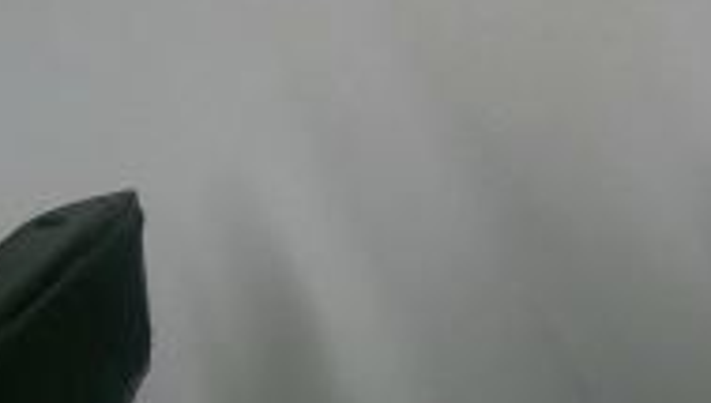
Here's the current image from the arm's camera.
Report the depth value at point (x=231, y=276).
15 centimetres.
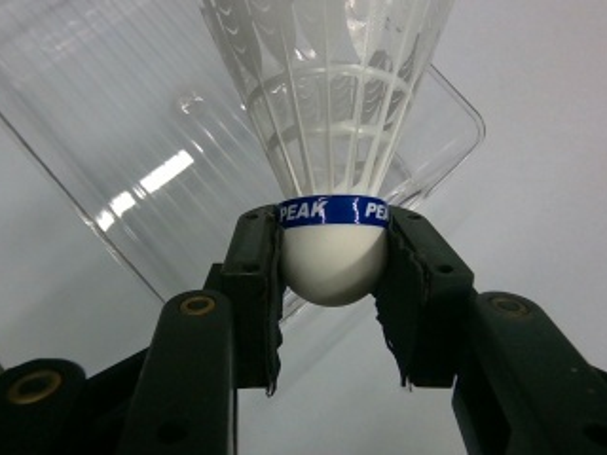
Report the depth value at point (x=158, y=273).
23 centimetres.
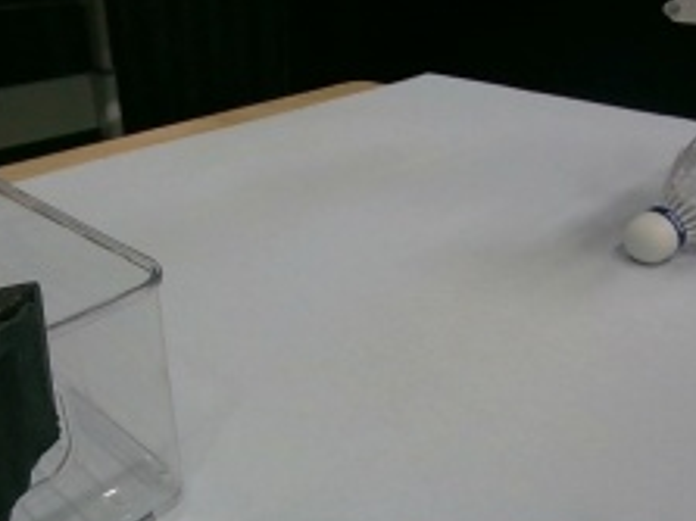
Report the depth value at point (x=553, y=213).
42 centimetres.
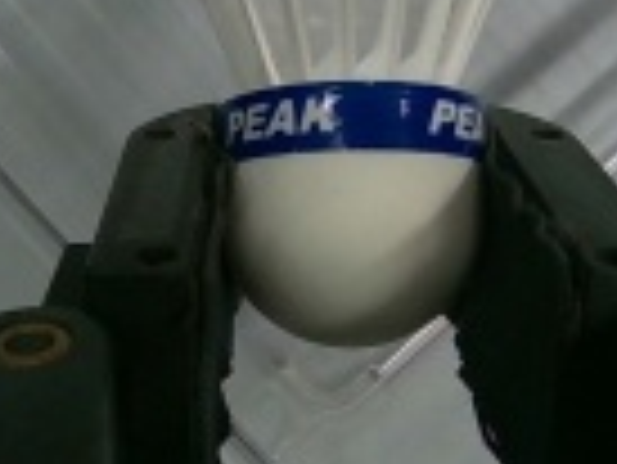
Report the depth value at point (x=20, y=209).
18 centimetres.
